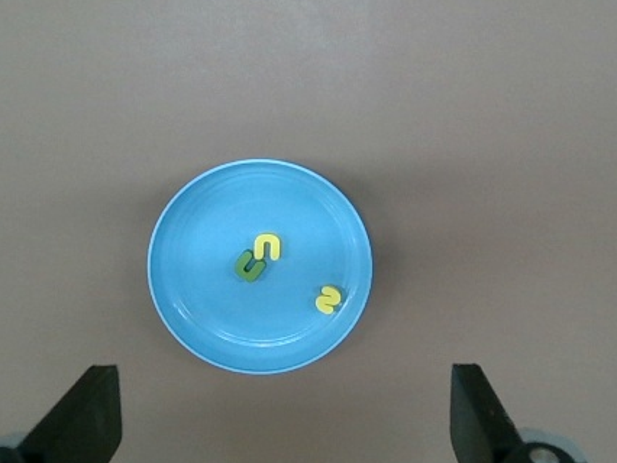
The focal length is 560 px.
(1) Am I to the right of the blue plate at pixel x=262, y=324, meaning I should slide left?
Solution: Yes.
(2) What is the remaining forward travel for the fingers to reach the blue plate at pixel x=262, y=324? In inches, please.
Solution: Around 13.8 in to go.
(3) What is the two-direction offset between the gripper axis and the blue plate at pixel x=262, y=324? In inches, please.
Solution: The gripper should go 1.8 in left and 4.7 in down.
